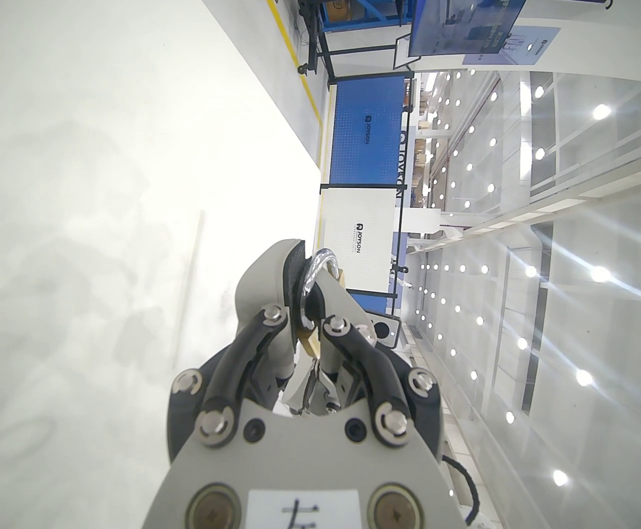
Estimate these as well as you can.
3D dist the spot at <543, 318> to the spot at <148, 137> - 586.8 cm.
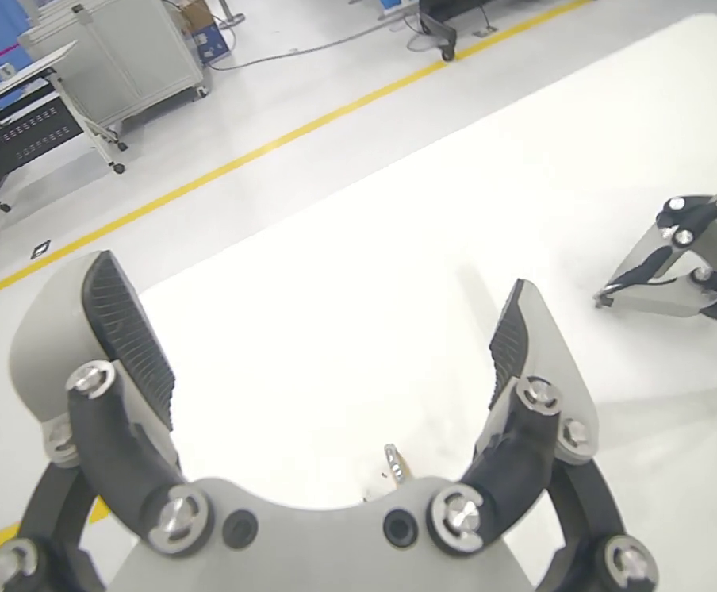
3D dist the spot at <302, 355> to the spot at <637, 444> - 28.3 cm.
